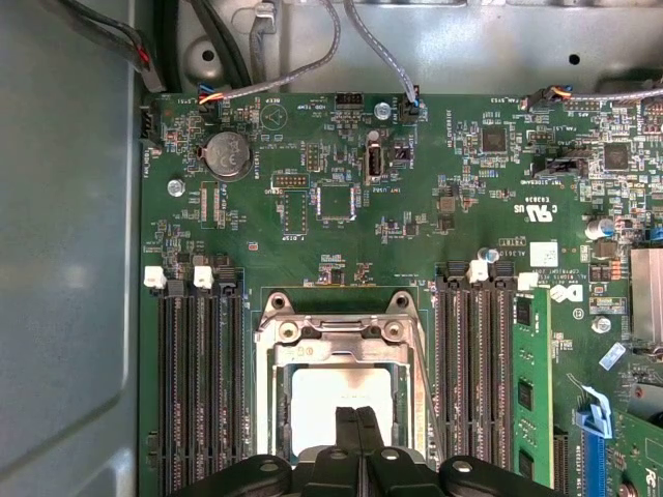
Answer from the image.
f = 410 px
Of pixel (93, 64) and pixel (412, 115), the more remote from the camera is pixel (412, 115).
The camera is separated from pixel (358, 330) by 18.0 cm.
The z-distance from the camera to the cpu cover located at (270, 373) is 18.2 cm.
